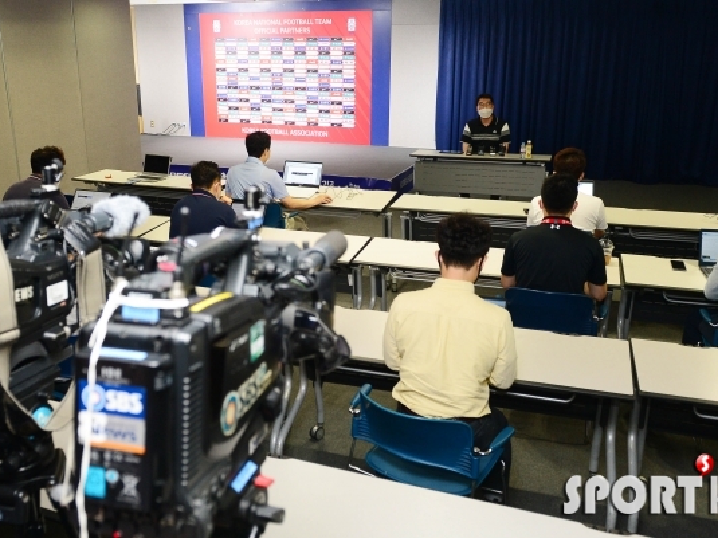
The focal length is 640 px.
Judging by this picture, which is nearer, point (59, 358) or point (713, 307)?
point (59, 358)

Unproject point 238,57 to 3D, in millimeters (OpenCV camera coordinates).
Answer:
(-1775, -3118, 9467)

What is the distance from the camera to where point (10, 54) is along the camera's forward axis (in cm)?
684

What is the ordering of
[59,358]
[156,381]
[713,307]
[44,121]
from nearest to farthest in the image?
[156,381], [59,358], [713,307], [44,121]

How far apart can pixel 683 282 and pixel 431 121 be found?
577cm

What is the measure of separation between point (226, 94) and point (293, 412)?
776 cm

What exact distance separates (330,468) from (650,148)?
24.7 ft

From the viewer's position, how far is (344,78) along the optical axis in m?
9.00

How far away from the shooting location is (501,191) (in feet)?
24.2

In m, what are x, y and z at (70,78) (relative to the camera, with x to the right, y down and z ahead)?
(-3.35, -2.21, 7.50)

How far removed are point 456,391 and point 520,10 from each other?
285 inches

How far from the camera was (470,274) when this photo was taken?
2.18 m

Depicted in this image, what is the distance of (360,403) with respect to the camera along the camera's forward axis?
85.4 inches

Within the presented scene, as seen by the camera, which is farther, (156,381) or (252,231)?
(252,231)

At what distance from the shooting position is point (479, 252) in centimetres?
213

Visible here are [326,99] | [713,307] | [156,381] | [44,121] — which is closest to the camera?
[156,381]

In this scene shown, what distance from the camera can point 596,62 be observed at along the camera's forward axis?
7950 mm

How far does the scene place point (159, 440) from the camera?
86 centimetres

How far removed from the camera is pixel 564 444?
3.10 meters

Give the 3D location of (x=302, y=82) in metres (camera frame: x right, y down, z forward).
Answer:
(-0.81, -2.68, 9.22)

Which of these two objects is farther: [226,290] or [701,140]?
[701,140]

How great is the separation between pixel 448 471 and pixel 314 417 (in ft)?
4.57

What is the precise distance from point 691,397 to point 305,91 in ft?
26.1
